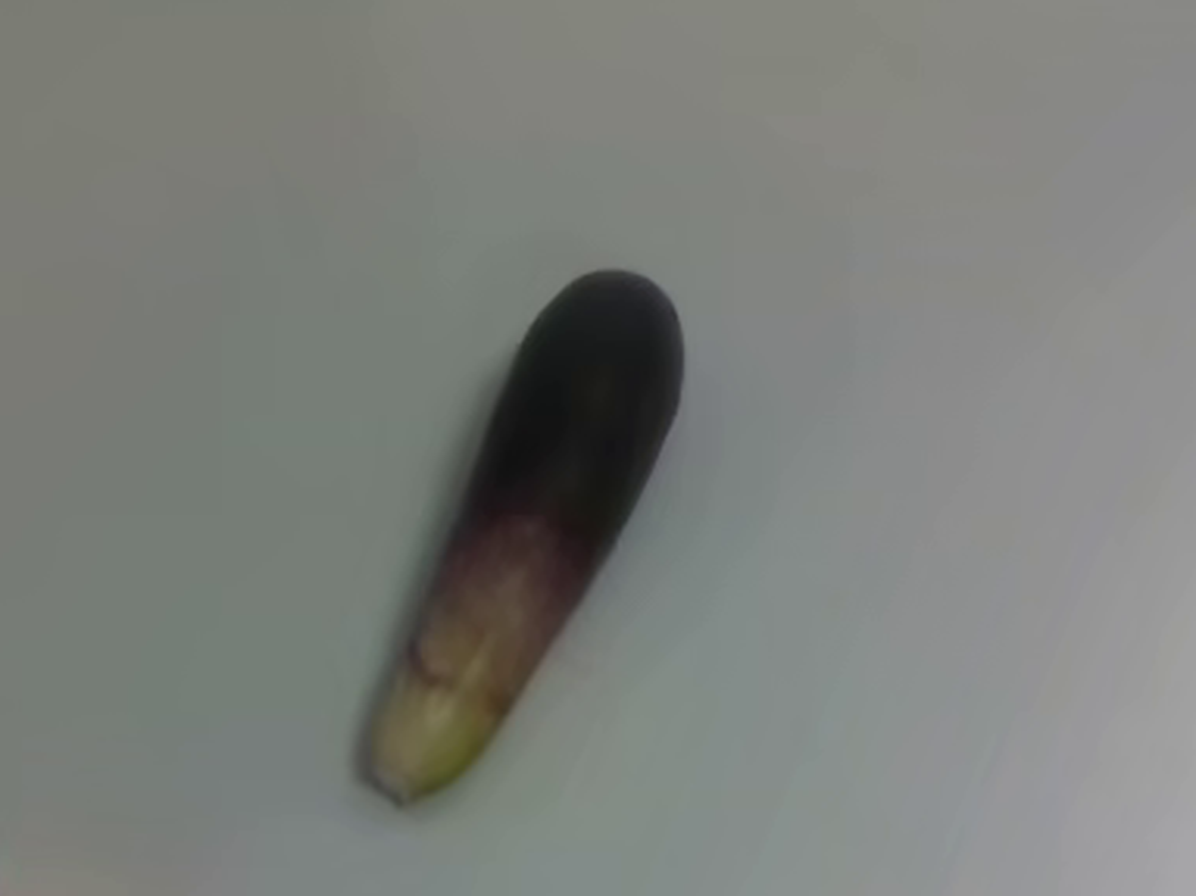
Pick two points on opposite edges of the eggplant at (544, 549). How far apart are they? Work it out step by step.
True span: about 3.5 cm
Edges: (456, 514), (595, 570)
Span in pixels = sqrt((595 - 456)^2 + (570 - 514)^2) = 150 px
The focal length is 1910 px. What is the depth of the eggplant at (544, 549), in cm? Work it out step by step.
Depth = focal length * true span / span in pixels = 1910 * 3.5 / 150 = 44.6 cm
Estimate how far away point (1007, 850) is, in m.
0.416
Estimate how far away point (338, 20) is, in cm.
60.9
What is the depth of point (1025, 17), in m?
0.588
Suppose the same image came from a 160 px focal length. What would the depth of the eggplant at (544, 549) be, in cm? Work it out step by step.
Depth = focal length * true span / span in pixels = 160 * 3.5 / 150 = 3.7 cm
